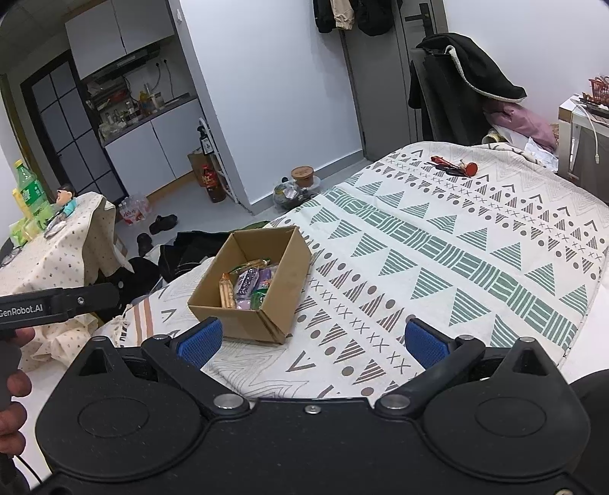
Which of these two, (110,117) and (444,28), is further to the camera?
(110,117)

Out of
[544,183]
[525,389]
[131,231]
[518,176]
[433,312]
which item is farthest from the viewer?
[131,231]

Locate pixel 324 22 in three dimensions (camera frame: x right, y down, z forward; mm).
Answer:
(69, -1283, 1220)

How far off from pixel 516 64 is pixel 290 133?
1314mm

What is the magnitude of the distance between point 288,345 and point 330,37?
179.0 centimetres

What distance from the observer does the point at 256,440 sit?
0.045 meters

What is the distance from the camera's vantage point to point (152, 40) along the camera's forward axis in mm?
1763

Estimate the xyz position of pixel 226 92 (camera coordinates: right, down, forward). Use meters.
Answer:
(-0.459, -0.846, 1.306)

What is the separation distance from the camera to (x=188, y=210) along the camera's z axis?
80.06 inches

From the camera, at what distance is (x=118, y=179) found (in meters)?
2.273

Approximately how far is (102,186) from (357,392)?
128.77 inches

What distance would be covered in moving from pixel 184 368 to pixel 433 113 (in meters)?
1.082

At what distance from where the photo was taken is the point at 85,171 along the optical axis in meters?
2.243

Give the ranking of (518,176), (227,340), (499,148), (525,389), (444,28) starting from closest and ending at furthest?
(525,389) < (227,340) < (518,176) < (499,148) < (444,28)

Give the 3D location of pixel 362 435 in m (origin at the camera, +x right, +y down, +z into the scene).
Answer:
(0.010, 0.036, 0.047)

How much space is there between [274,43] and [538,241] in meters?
1.574

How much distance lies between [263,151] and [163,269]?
0.877 m

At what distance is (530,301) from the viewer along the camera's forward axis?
1.201ft

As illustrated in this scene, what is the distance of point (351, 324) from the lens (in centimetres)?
44.5

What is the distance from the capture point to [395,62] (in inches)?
50.74

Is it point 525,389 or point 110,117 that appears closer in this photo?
point 525,389

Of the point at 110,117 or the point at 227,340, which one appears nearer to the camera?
the point at 227,340

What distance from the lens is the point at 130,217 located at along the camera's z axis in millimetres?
2113
